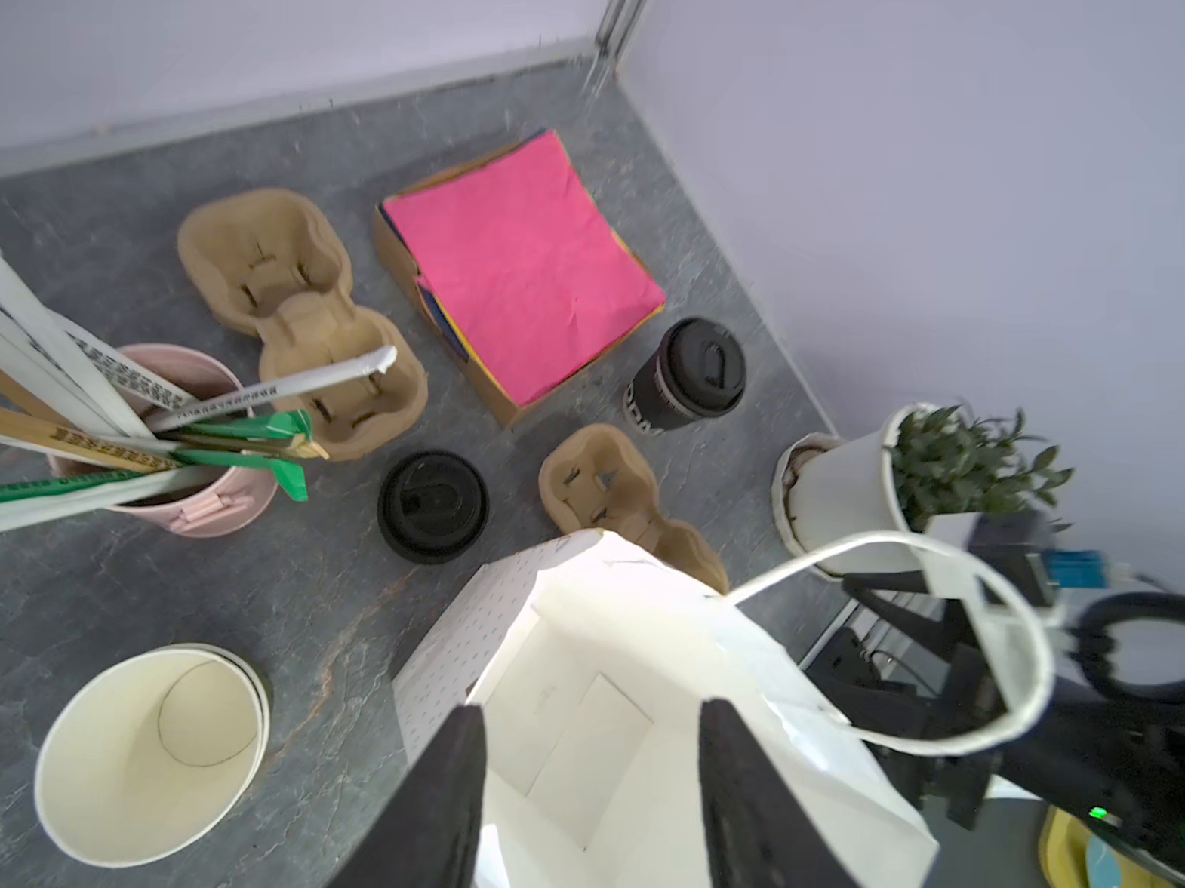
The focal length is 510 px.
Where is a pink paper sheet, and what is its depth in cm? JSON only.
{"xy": [537, 281], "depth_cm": 48.3}
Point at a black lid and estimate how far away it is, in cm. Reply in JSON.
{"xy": [435, 495], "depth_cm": 41.7}
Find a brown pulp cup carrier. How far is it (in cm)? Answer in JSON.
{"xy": [260, 247], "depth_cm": 42.1}
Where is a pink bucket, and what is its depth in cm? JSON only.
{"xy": [214, 501], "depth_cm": 29.9}
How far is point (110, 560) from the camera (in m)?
0.355
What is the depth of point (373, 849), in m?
0.063
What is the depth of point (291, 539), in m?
0.398
